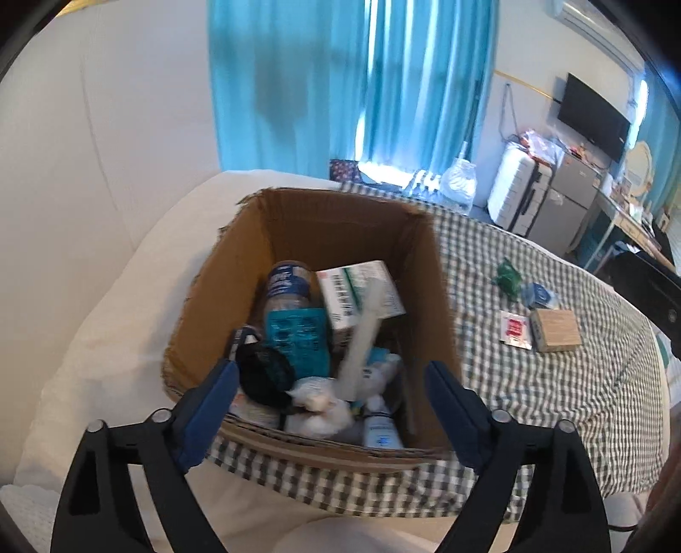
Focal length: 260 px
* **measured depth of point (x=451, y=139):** 1.63 m.
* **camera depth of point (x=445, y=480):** 0.21 m.
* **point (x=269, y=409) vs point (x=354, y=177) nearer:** Point (x=269, y=409).
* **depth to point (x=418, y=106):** 1.55 m.
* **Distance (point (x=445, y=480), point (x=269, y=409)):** 0.22 m.
